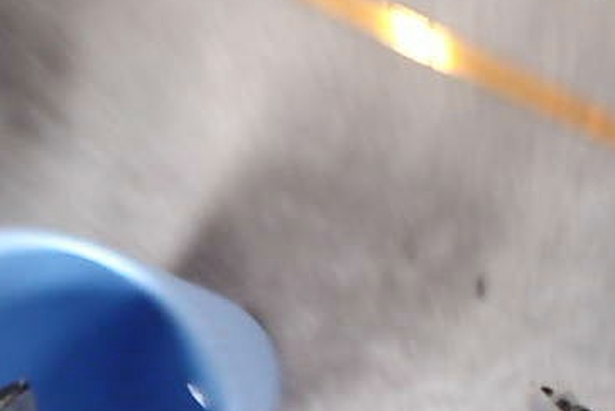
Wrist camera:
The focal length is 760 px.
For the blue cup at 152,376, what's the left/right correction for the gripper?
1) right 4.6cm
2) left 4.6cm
2)

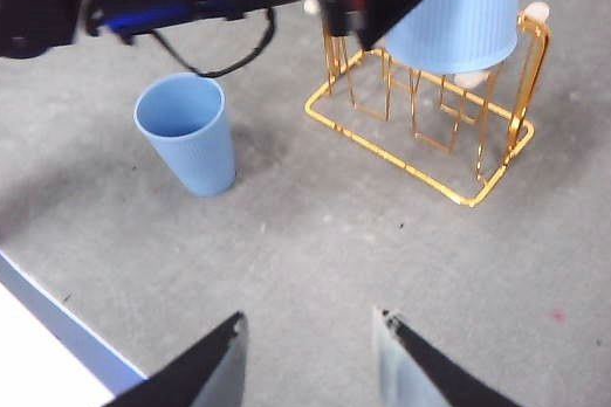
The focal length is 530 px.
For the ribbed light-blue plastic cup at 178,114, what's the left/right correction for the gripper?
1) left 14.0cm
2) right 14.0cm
1)

